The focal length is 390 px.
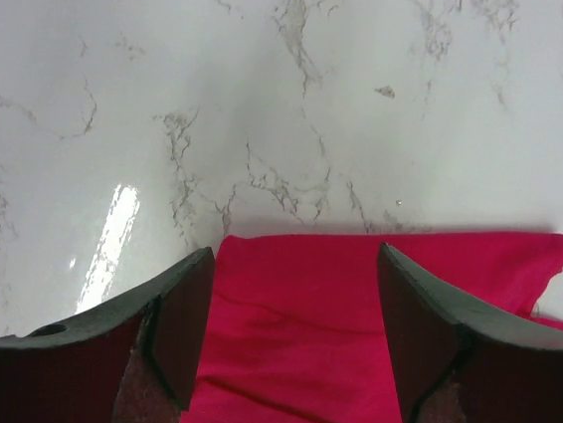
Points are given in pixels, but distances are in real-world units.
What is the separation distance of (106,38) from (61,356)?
16.4cm

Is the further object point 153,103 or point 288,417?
point 288,417

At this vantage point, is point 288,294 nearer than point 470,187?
Yes

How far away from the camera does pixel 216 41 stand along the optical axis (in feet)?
0.618

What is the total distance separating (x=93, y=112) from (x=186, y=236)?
71 mm

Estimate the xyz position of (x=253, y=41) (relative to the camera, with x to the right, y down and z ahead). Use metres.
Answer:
(-0.014, -0.084, 0.192)

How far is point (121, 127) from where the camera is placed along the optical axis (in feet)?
0.606

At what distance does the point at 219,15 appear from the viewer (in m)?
0.187

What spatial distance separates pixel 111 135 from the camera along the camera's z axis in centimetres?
18.4

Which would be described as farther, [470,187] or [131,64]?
[470,187]

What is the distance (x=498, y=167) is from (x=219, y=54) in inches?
6.94

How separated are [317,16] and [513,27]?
4.81 inches

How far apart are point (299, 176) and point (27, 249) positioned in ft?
0.439

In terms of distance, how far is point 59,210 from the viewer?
18.4 centimetres

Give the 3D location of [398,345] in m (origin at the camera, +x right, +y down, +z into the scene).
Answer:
(0.037, 0.042, 0.120)

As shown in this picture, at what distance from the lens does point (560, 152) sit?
24.1 cm

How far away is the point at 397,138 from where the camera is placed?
215 mm

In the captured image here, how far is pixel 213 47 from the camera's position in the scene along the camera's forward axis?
0.189m

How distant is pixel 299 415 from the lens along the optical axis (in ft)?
0.722

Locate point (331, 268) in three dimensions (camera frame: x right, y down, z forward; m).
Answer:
(0.027, 0.030, 0.209)

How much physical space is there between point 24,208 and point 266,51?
13.5cm
